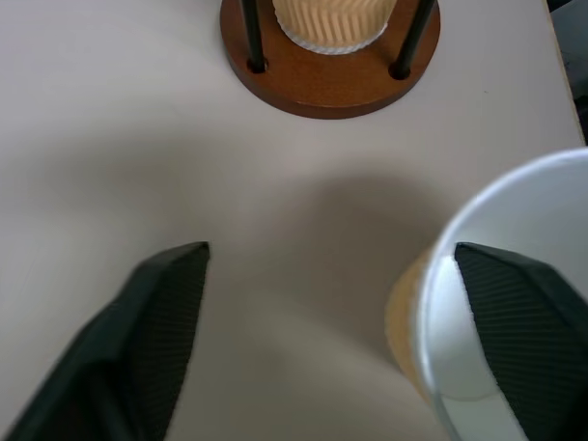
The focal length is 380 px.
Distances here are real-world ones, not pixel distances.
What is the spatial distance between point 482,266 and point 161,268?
73 mm

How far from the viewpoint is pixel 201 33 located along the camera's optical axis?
7.49 inches

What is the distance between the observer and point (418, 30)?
14.6 centimetres

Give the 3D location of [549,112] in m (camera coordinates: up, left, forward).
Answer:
(0.051, -0.121, 0.179)

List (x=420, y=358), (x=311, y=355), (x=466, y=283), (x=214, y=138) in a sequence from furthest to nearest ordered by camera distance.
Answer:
(x=214, y=138) → (x=311, y=355) → (x=466, y=283) → (x=420, y=358)

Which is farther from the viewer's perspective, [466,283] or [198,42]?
[198,42]

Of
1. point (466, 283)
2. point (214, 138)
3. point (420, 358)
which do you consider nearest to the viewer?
point (420, 358)

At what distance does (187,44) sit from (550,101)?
178 mm

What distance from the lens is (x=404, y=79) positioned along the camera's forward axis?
0.564 feet

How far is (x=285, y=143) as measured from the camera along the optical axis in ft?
0.571

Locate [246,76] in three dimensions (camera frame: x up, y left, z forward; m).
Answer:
(0.066, 0.022, 0.174)

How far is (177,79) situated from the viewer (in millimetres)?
182

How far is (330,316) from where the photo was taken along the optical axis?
148 mm

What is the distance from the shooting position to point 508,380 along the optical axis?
7.8 cm

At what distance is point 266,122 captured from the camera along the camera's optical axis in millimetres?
177

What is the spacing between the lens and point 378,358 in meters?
0.142

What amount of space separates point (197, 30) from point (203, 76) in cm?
2.8

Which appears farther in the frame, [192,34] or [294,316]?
[192,34]

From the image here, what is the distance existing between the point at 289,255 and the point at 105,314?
0.314ft

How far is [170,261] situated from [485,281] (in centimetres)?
7.2

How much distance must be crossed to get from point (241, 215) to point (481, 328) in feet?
0.333

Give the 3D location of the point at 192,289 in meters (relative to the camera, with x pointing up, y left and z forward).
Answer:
(-0.016, 0.024, 0.090)

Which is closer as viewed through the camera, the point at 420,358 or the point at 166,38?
the point at 420,358
